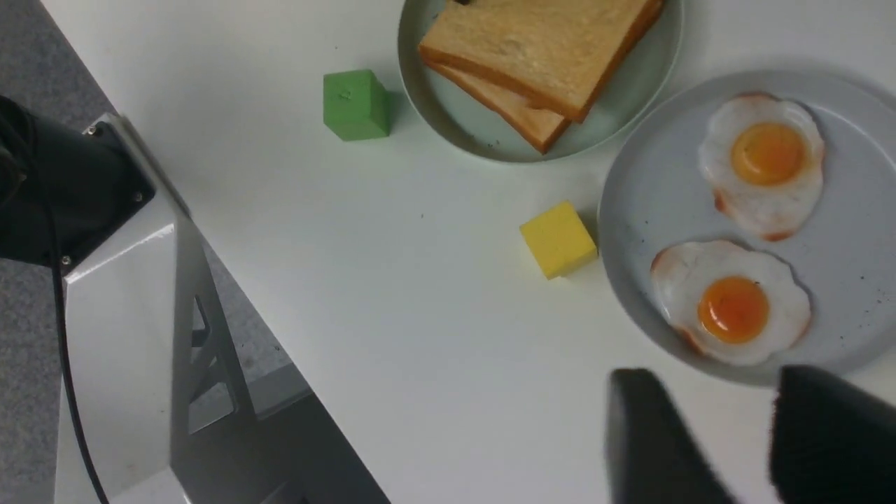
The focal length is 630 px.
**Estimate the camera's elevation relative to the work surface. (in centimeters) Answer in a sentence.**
It's 41.4 cm up.

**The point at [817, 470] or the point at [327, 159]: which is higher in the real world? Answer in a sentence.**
The point at [817, 470] is higher.

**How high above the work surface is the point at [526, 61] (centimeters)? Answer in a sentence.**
Its height is 4.9 cm.

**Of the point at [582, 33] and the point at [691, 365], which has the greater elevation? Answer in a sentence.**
It's the point at [582, 33].

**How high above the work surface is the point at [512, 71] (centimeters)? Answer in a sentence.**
It's 5.1 cm up.

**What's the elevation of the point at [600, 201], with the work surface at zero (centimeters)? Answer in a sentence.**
Its height is 2.0 cm.

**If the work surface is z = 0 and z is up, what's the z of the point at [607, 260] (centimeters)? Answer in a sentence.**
It's 1.9 cm up.

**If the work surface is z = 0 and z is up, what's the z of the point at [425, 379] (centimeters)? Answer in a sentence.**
Its height is 0.0 cm.

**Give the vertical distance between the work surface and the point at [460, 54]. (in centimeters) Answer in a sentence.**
Its height is 5.2 cm.

